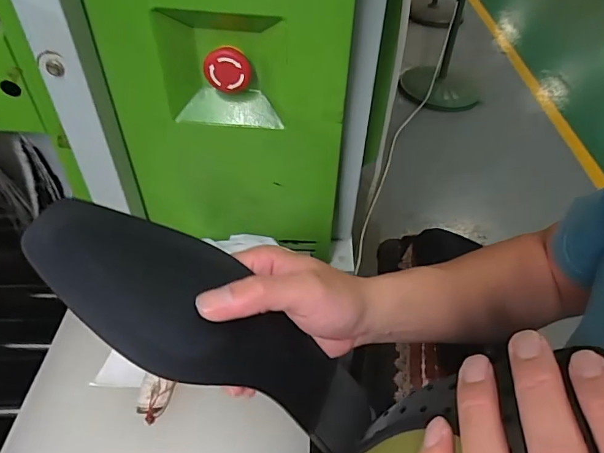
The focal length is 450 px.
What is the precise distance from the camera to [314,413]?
1.068 feet

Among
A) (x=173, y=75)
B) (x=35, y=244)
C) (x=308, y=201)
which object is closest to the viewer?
(x=35, y=244)

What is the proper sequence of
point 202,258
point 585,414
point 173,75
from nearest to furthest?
point 585,414, point 202,258, point 173,75

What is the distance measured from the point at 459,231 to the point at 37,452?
146.7 cm

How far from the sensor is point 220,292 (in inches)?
11.00

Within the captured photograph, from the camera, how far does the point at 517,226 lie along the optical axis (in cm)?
160.3

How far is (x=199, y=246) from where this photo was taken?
0.985 ft

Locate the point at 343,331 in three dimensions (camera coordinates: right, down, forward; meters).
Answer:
(0.030, 0.073, 0.317)

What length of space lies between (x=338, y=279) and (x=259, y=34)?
0.203 metres

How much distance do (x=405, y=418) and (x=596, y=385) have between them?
96 millimetres

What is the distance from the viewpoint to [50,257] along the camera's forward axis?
0.241 m

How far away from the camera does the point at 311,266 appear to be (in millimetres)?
317

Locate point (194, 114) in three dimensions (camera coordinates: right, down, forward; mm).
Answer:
(-92, -98, 400)

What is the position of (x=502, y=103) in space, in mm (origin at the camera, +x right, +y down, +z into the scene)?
(1065, -651, 2236)

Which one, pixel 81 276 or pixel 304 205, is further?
pixel 304 205

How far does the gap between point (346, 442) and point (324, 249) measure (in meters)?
0.239

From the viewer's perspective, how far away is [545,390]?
17.5 cm

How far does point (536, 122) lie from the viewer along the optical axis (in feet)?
6.892

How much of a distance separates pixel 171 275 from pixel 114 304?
36 millimetres

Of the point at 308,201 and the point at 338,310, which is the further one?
the point at 308,201

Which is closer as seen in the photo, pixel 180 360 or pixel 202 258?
pixel 180 360

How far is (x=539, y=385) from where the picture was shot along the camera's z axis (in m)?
0.177

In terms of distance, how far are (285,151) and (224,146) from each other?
0.185 ft
